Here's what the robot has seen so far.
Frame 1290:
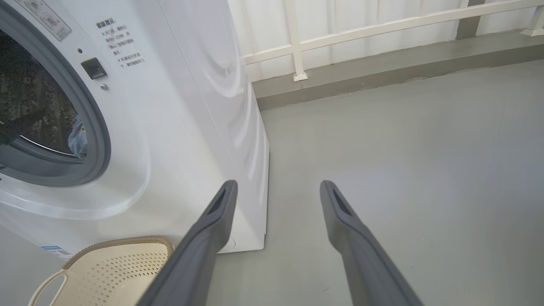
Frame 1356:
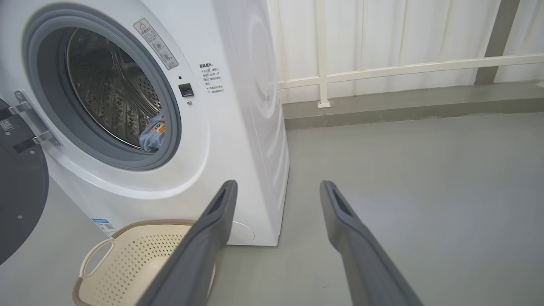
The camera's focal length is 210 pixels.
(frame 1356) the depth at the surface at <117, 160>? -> 0.487 m
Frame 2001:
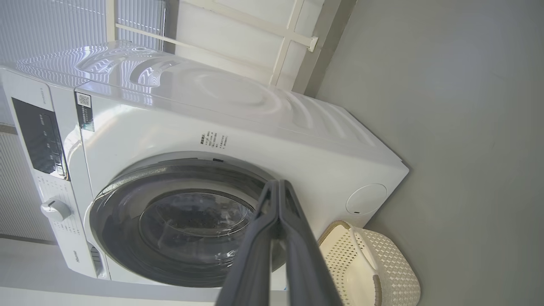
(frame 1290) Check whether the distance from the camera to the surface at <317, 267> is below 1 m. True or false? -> true
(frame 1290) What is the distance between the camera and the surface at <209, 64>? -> 0.333 m
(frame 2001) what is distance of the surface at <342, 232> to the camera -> 0.567 m
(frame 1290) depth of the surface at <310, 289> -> 0.401 m
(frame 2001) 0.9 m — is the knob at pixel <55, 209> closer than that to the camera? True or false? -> true
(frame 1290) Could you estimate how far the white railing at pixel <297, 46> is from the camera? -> 0.931 m
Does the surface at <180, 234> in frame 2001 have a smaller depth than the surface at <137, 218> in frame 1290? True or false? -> false
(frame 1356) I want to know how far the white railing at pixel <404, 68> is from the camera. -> 1.015 m
